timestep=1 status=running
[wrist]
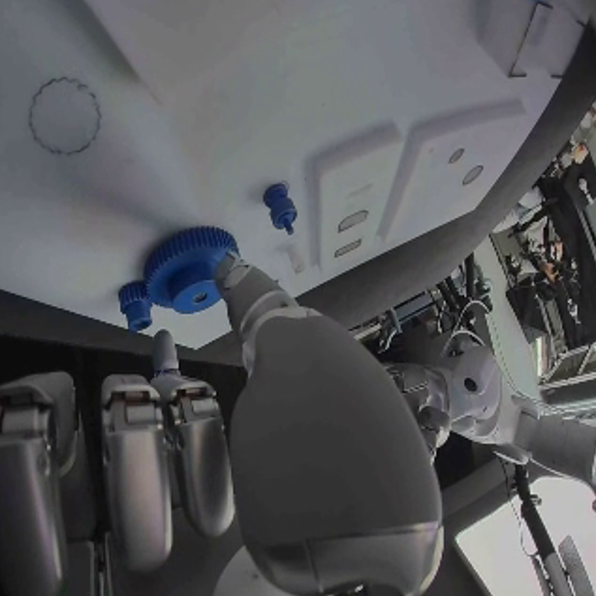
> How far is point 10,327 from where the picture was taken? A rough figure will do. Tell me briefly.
Point 10,327 lies at roughly 9 centimetres from the camera.
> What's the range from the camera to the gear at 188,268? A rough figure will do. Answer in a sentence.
Along the camera's viewing axis, the gear at 188,268 is 13 centimetres out.
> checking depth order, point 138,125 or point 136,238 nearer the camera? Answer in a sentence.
Comparing how far point 138,125 and point 136,238 are from the camera, the nearer is point 138,125.
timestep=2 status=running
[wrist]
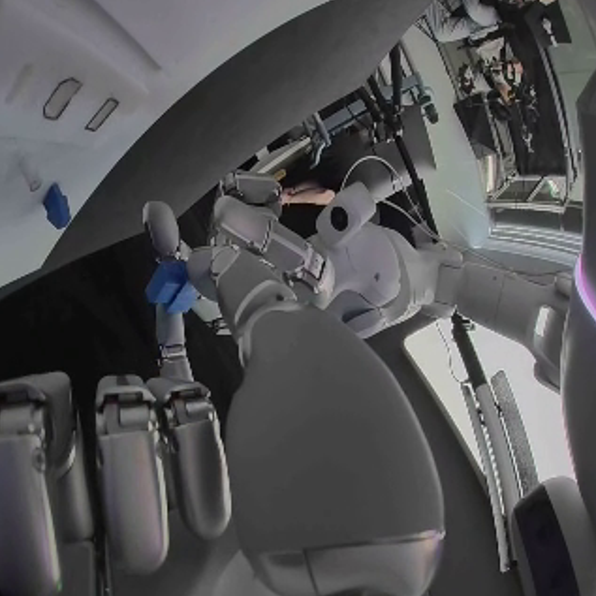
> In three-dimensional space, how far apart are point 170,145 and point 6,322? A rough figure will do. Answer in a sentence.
The real-world distance between point 170,145 and point 6,322 is approximately 53 centimetres.
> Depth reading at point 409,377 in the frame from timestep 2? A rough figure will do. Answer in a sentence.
Point 409,377 in the frame from timestep 2 lies at roughly 230 centimetres from the camera.
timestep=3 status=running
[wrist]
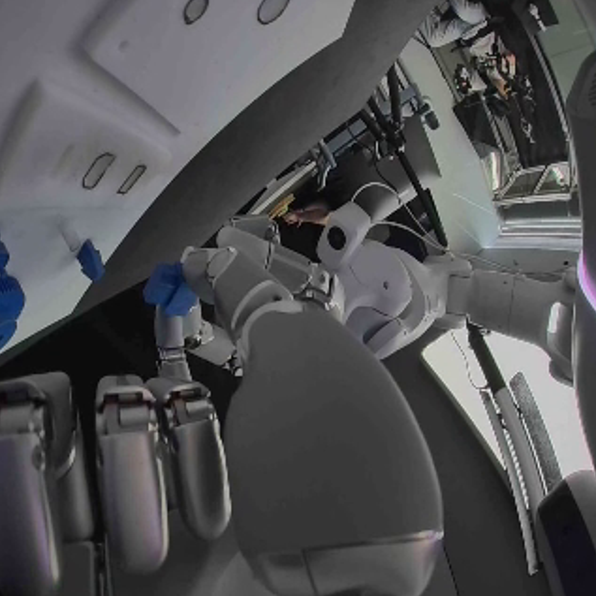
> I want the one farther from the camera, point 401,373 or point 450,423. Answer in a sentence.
Looking at point 401,373 and point 450,423, the one further back is point 401,373.
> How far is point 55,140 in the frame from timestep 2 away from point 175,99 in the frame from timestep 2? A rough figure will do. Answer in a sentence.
Measured point to point, point 55,140 in the frame from timestep 2 and point 175,99 in the frame from timestep 2 are 11 centimetres apart.
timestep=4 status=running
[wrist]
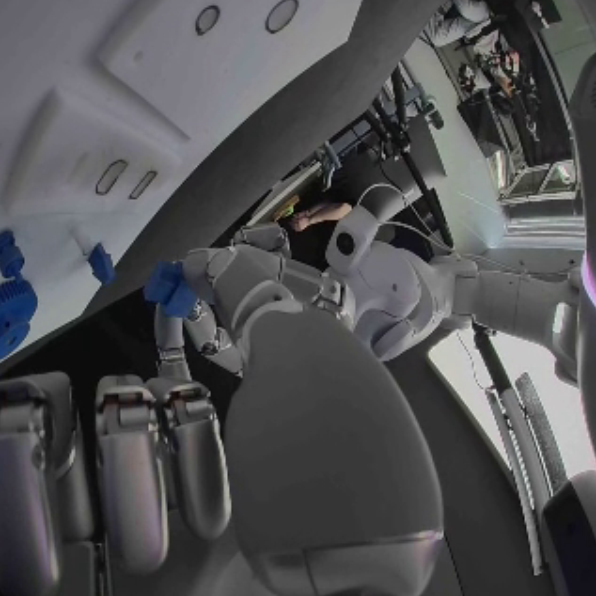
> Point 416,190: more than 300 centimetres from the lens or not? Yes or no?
no
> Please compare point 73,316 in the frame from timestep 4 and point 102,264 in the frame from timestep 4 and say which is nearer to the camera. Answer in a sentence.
Checking point 73,316 in the frame from timestep 4 against point 102,264 in the frame from timestep 4, the one with less depth is point 102,264 in the frame from timestep 4.
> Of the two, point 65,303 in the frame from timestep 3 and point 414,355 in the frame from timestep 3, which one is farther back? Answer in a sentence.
Of point 65,303 in the frame from timestep 3 and point 414,355 in the frame from timestep 3, the one farther from the camera is point 414,355 in the frame from timestep 3.
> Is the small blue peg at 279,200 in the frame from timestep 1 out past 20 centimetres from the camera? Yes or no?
no
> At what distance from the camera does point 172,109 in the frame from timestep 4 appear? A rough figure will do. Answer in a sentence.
From where the picture was taken, point 172,109 in the frame from timestep 4 is about 12 centimetres away.
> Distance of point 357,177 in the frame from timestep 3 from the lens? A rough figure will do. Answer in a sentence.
The camera sees point 357,177 in the frame from timestep 3 at a depth of 166 centimetres.
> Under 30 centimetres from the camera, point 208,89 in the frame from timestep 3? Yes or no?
yes
